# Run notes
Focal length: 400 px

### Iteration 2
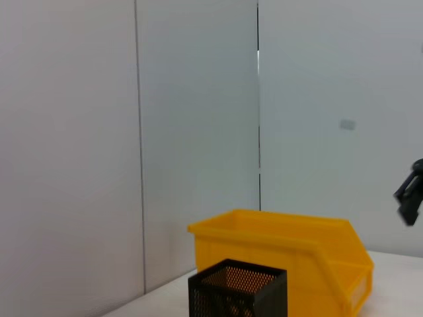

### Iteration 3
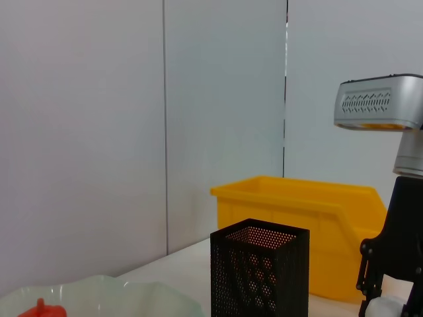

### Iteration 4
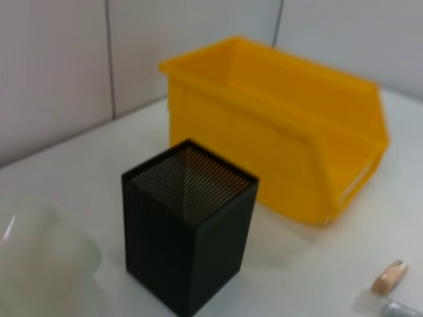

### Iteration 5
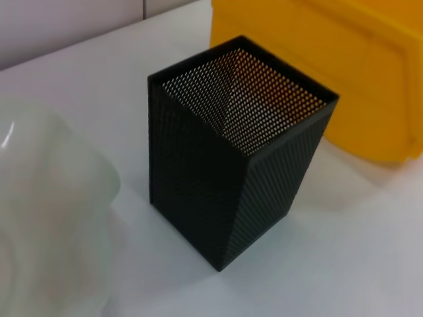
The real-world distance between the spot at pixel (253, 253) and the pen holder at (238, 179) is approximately 9.6 cm.
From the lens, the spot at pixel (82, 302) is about 23.4 cm away.
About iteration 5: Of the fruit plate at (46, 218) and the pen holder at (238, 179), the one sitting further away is the fruit plate.
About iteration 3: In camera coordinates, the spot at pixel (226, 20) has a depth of 71.0 cm.
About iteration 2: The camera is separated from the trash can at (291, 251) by 48.0 cm.
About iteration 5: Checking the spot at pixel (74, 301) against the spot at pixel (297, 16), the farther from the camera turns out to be the spot at pixel (297, 16).
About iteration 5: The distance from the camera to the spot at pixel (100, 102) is 35.0 cm.
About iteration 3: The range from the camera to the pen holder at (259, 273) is 35.6 cm.
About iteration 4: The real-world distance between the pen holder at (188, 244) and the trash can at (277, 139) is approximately 15.0 cm.
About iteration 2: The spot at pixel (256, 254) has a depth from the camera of 50.6 cm.
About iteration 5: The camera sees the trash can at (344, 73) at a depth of 29.6 cm.
